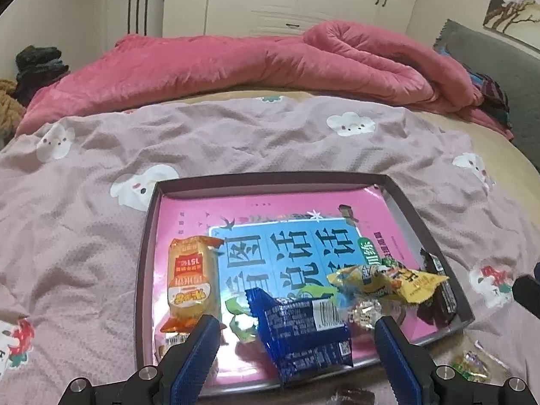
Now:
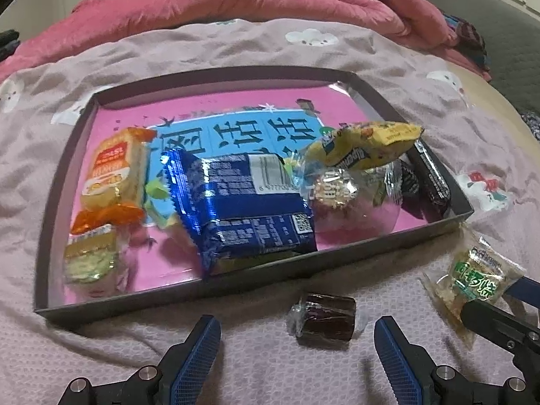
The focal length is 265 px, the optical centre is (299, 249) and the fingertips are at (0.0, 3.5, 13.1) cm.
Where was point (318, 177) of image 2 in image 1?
[357, 305]
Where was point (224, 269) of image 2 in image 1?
[293, 380]
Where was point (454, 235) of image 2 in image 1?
[457, 336]
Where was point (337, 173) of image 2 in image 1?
[371, 302]
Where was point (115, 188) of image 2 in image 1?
[201, 304]
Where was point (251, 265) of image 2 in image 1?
[309, 377]
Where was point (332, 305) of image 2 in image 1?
[359, 398]
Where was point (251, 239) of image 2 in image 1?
[313, 363]
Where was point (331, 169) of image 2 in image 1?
[367, 298]
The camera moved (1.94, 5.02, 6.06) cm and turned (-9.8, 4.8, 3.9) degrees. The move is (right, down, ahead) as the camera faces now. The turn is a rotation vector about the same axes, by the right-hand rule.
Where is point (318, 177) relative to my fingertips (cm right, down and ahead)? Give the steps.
In image 1: (357, 305)
Lens distortion: small
Without the rotation = (357, 305) rotated by (9.8, -4.8, -3.9) degrees = (335, 255)
Shift in y = 255 - 177 = 78 px
Pixels from centre = 255 - 249 = 6 px
Depth = (focal length · move down - pixels from centre · move ahead) / shift = (265 · 5.02 - 6 · 6.06) / 78 = (1330.3 - 36.36) / 78 = 1293.94 / 78 = 16.6 cm
Right of the camera = (x - centre x) · depth / focal length = (318 - 299) · 16.6 / 265 = 1.2 cm
Down from the camera = (y - centre y) · depth / focal length = (177 - 249) · 16.6 / 265 = -4.5 cm
Offset = (right, down, depth) - fingertips = (1.2, -4.5, 16.6) - (0.0, 3.5, 13.1) = (1.2, -8.0, 3.5) cm
Between the fingers? no
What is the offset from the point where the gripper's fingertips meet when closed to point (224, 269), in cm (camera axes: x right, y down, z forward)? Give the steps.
In image 1: (293, 380)
Lens distortion: too large to triangulate
Estimated depth ≈ 11.2 cm
Right of the camera = (x - centre x) · depth / focal length = (224 - 299) · 11.2 / 265 = -3.2 cm
Down from the camera = (y - centre y) · depth / focal length = (269 - 249) · 11.2 / 265 = 0.8 cm
Offset = (right, down, depth) - fingertips = (-3.2, 0.8, 11.2) - (0.0, 3.5, 13.1) = (-3.2, -2.7, -1.9) cm
Between the fingers? no
